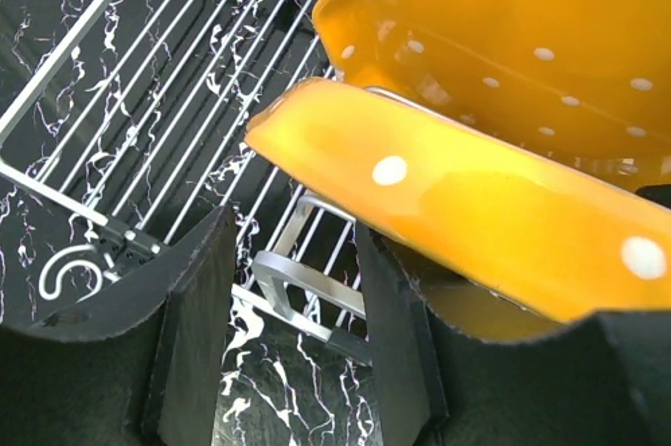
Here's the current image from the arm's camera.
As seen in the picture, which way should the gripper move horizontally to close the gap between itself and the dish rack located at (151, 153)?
left
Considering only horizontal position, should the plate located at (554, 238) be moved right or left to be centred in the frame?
left
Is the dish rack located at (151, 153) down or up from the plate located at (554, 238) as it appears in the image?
up
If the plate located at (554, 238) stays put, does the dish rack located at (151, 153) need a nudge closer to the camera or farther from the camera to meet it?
closer
